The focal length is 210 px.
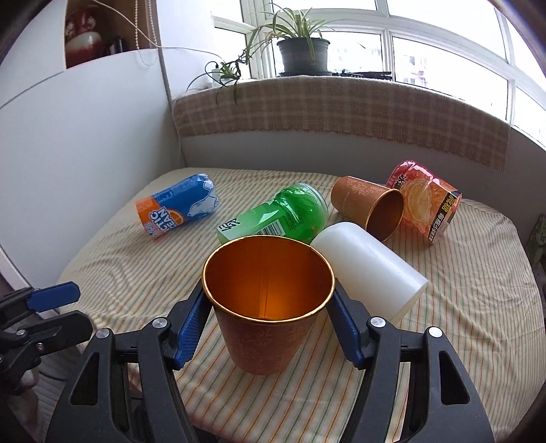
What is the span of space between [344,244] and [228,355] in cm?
13.5

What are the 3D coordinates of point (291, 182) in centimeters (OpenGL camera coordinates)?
(4.1, 7.9, -36.7)

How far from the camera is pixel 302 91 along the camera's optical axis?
14.97 inches

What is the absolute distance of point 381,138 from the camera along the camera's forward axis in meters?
0.375

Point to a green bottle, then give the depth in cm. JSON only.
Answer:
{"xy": [283, 214], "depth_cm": 21.0}

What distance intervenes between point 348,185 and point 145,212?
0.273 meters

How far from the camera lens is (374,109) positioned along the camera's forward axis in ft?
1.123

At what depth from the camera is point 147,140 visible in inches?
19.02

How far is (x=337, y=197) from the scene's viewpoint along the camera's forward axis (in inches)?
10.26

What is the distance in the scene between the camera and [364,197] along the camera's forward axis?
0.216m

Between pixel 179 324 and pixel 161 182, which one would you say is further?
pixel 161 182

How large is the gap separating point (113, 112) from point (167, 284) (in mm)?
460

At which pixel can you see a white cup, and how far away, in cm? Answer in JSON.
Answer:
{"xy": [369, 269], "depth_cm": 13.0}

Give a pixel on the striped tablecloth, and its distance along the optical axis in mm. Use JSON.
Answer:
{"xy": [119, 272], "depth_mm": 241}

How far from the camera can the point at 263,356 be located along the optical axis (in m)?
0.102

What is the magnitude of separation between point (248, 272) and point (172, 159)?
1.915 feet

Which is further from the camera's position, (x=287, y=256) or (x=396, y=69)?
(x=396, y=69)

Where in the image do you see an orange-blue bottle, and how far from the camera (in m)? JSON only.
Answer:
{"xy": [177, 208], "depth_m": 0.277}

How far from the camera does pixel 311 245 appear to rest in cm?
17.1

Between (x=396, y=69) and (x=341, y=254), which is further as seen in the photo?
(x=396, y=69)

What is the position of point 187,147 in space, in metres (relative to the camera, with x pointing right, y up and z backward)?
(-0.256, 0.250, -0.591)
